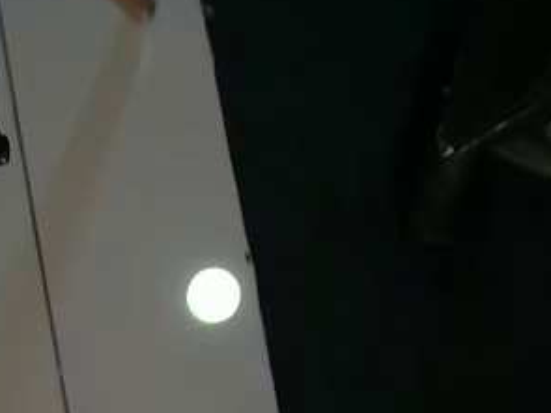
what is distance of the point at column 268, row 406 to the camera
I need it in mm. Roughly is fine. Roughly 655 mm.
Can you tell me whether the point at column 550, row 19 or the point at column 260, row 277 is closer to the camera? The point at column 550, row 19.
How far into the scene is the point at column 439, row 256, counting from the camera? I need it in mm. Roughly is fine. Roughly 668 mm.
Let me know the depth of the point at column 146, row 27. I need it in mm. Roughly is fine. Roughly 655 mm.
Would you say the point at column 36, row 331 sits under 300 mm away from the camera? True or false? False.
